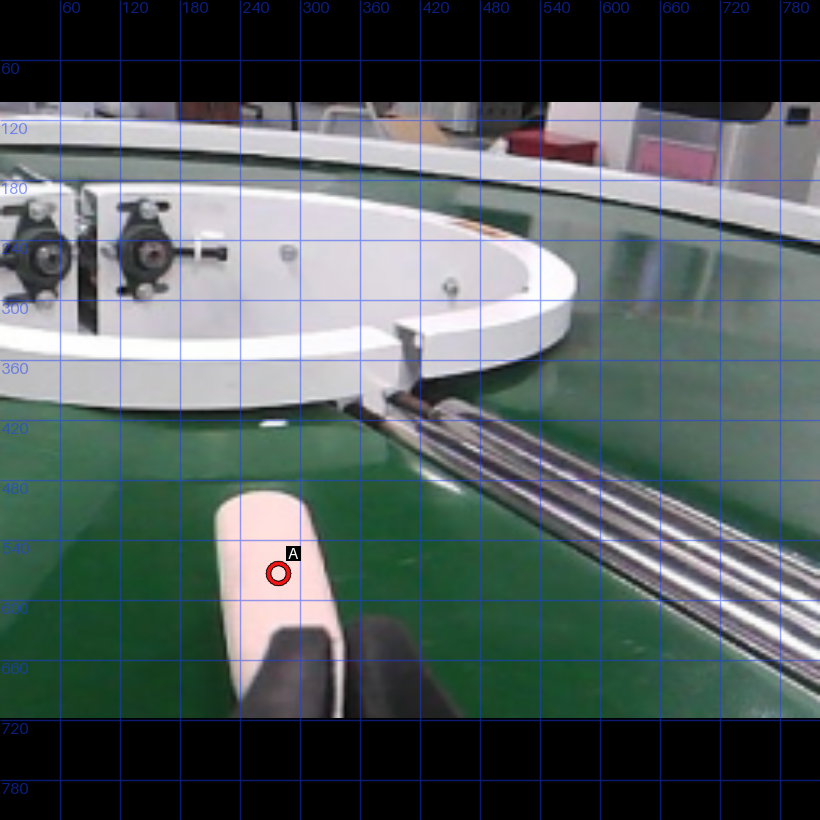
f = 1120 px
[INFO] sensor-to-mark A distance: 395 millimetres.
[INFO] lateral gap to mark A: 16 millimetres left.
